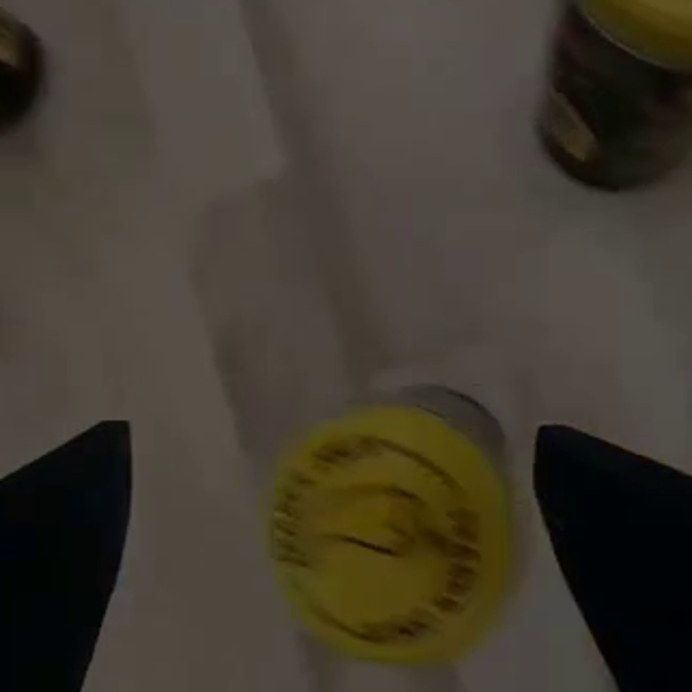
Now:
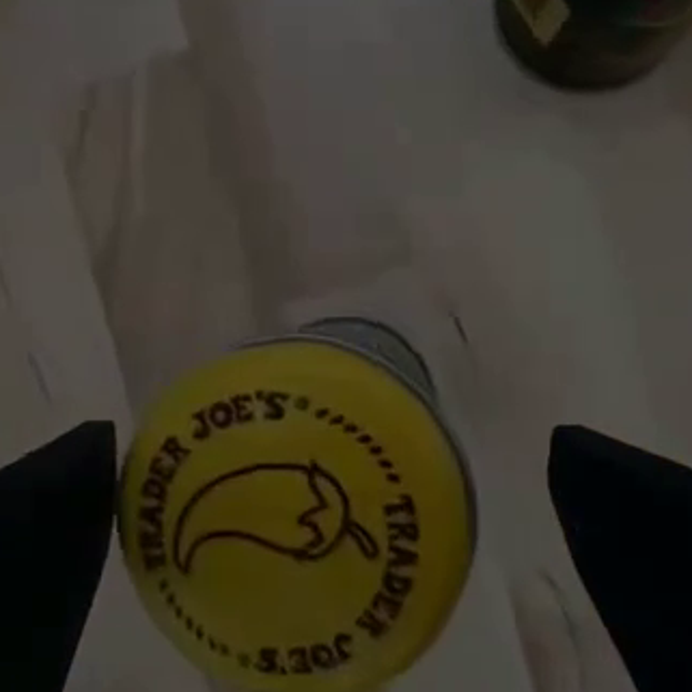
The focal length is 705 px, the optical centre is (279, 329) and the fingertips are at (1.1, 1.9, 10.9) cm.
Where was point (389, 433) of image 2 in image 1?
[451, 464]
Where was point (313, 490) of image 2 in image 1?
[401, 507]
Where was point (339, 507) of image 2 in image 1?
[420, 518]
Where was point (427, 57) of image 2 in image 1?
[484, 173]
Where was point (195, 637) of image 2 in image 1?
[316, 615]
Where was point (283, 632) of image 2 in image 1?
[380, 610]
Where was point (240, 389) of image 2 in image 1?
[347, 437]
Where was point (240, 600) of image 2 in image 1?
[351, 587]
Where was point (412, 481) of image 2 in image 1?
[470, 498]
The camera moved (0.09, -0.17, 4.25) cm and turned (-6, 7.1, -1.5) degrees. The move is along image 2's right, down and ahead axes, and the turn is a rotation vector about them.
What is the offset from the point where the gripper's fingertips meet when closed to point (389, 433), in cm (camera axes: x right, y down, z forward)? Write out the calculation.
In image 1: (451, 464)
Lens distortion: small
Without the rotation = (451, 464) rotated by (6, -7.1, 1.5) degrees = (356, 390)
Disparity in y = 390 - 433 = -43 px
Pixels from centre = 390 - 329 = 61 px
Depth = (focal length × move down - pixels from centre × move ahead) / disparity = (705 × (-0.17) - 61 × 4.25) / (-43) = (-119.85 - 259.25) / (-43) = -379.1 / (-43) = 8.8 cm
Right of the camera = (x - centre x) × depth / focal length = (389 - 279) × 8.8 / 705 = 1.4 cm
Down from the camera = (y - centre y) × depth / focal length = (433 - 329) × 8.8 / 705 = 1.3 cm
Offset = (right, down, depth) - fingertips = (1.4, 1.3, 8.8) - (1.1, 1.9, 10.9) = (0.3, -0.6, -2.1) cm
Would closing now pinch that exact spot? maybe
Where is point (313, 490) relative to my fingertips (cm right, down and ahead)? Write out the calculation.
In image 1: (401, 507)
Lens distortion: small
Without the rotation = (401, 507) rotated by (6, -7.1, 1.5) degrees = (307, 430)
Disparity in y = 430 - 490 = -60 px
Pixels from centre = 430 - 329 = 101 px
Depth = (focal length × move down - pixels from centre × move ahead) / disparity = (705 × (-0.17) - 101 × 4.25) / (-60) = (-119.85 - 429.25) / (-60) = -549.1 / (-60) = 9.2 cm
Right of the camera = (x - centre x) × depth / focal length = (313 - 279) × 9.2 / 705 = 0.4 cm
Down from the camera = (y - centre y) × depth / focal length = (490 - 329) × 9.2 / 705 = 2.1 cm
Offset = (right, down, depth) - fingertips = (0.4, 2.1, 9.2) - (1.1, 1.9, 10.9) = (-0.7, 0.2, -1.7) cm
Would closing now pinch that exact spot? yes
